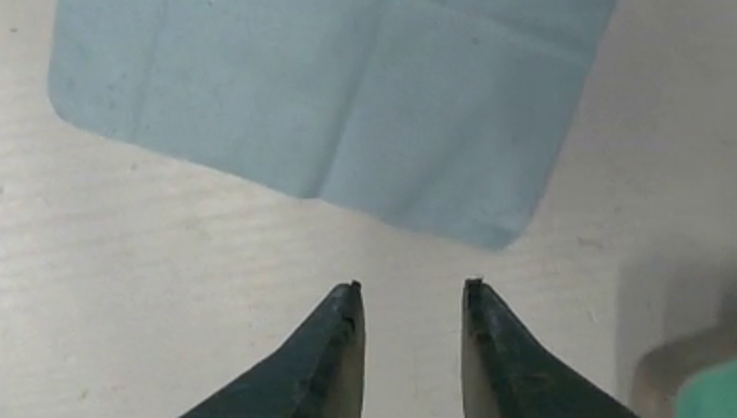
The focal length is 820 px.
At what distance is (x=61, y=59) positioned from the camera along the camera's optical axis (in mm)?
226

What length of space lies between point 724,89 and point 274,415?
16.0 cm

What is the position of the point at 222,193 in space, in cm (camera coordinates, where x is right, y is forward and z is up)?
(-4.0, 23.1, 0.4)

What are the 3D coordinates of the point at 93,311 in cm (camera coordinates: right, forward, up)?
(-8.2, 25.0, -3.1)

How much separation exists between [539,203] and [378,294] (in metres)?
0.053

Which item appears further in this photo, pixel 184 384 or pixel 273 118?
pixel 184 384

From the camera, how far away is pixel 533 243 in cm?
22.1

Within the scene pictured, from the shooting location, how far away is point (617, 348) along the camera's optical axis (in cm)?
22.6

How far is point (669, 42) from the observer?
198 millimetres

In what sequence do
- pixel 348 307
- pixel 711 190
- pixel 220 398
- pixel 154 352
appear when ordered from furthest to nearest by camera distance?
pixel 154 352, pixel 711 190, pixel 348 307, pixel 220 398

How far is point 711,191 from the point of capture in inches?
8.19

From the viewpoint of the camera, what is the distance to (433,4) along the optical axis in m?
0.205

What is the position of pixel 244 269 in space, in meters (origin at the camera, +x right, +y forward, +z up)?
(-0.035, 0.237, -0.017)

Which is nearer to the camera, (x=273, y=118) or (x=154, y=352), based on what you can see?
(x=273, y=118)

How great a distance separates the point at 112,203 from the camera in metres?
0.237

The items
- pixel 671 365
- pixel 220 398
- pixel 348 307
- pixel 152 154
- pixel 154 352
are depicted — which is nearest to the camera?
pixel 220 398

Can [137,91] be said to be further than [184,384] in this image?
No

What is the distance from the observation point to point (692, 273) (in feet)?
0.708

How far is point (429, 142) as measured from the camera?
21.6 centimetres

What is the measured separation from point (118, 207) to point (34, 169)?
0.026 meters

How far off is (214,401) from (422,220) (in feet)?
0.449

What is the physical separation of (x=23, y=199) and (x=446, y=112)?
0.125 metres
